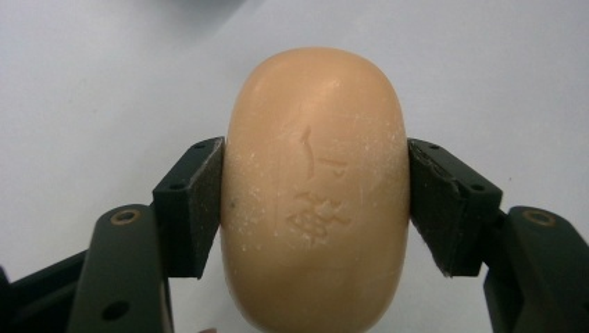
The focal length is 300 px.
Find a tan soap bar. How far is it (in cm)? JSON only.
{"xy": [316, 190], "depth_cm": 8.3}
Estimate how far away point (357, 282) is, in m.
0.084
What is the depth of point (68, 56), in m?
0.184
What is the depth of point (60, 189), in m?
0.167
